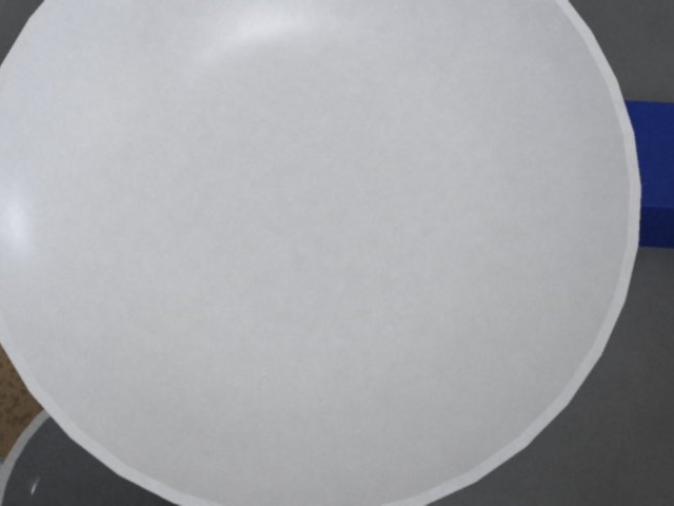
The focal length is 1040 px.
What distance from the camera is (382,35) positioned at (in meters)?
0.317

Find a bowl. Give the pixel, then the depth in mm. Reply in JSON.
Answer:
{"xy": [304, 237], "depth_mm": 308}

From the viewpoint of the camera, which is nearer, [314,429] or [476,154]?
[314,429]

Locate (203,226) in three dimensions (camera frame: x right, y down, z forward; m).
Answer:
(-0.040, -0.008, 0.309)

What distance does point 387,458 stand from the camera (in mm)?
278

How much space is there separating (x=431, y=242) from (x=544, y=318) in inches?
1.65

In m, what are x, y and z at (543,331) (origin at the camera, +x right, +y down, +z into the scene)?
(0.057, 0.022, 0.286)

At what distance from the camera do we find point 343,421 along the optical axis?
0.950 ft

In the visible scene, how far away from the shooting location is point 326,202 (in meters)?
0.310

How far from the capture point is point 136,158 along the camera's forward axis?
0.311 meters

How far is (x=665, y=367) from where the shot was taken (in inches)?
16.18

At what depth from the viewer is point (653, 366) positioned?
1.350 ft

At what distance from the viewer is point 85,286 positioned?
0.295 meters

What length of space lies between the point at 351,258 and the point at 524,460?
134 millimetres

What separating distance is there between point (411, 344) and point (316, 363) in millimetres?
28

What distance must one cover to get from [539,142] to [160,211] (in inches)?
4.47
